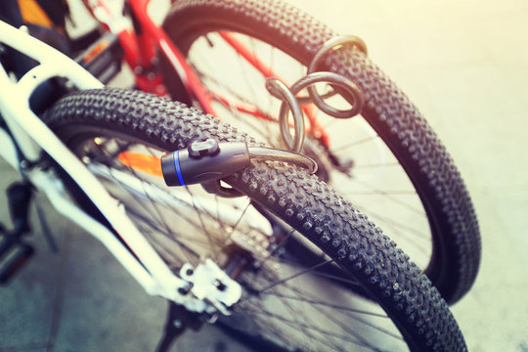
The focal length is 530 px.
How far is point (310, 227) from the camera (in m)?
0.662
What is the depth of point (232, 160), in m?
0.633
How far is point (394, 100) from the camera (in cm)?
79.4
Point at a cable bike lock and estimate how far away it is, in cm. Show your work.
Pixel: (220, 160)
Opposite edges: (161, 166), (310, 158)
Size in pixels = √((310 − 161)² + (166 − 158)²) = 149 px
True size ≈ 18.0 cm
Distance from the camera = focal length × true size / size in pixels = 530 × 18.0 / 149 = 64.0 cm
